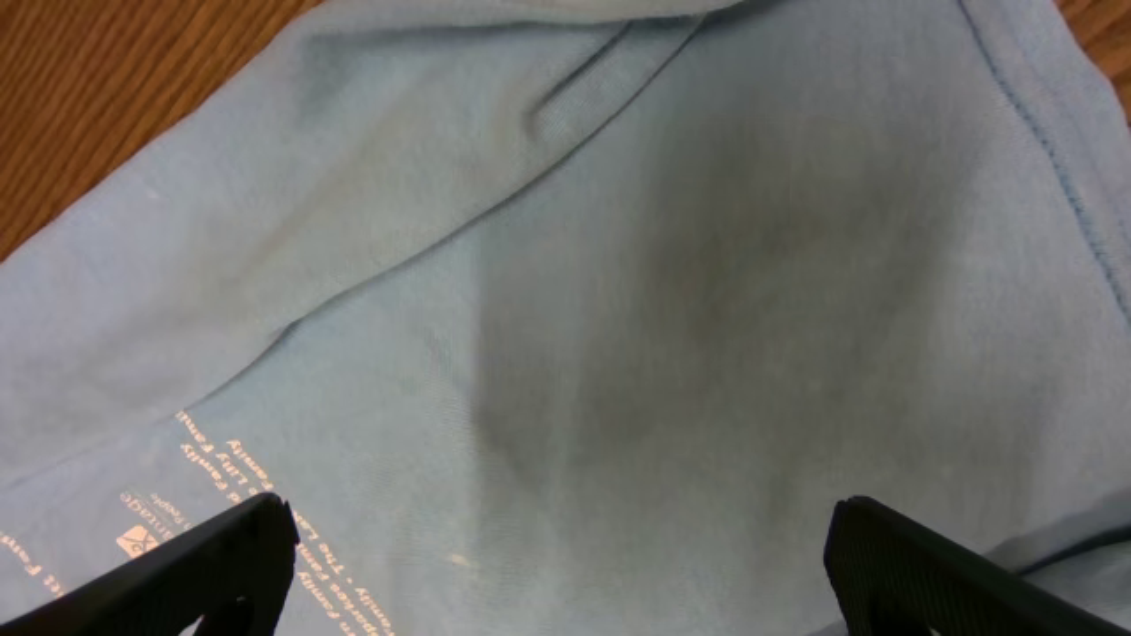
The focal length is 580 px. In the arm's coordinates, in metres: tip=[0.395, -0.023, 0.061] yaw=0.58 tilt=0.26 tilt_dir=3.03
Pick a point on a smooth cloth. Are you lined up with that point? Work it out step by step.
Smooth cloth: pixel (584, 281)
Spot straight below the gripper: (611, 377)
Gap right in the picture ≈ -0.008 m
Gap up in the picture ≈ 0.027 m
Picture right, in the arm's axes = (cos(yaw), sin(yaw)) = (cos(0.58), sin(0.58)) = (0.836, 0.548)
Picture up, in the arm's axes = (-sin(yaw), cos(yaw)) = (-0.548, 0.836)
Move = gap right * picture right + gap up * picture up = -0.008 * (0.836, 0.548) + 0.027 * (-0.548, 0.836) = (-0.021, 0.018) m
New position = tip + move = (0.395, -0.023) + (-0.021, 0.018) = (0.374, -0.005) m
Distance to move = sqrt((-0.021)^2 + 0.018^2) = 0.028 m
Lined up (within 0.02 m)? 0.028 >= 0.02, so no
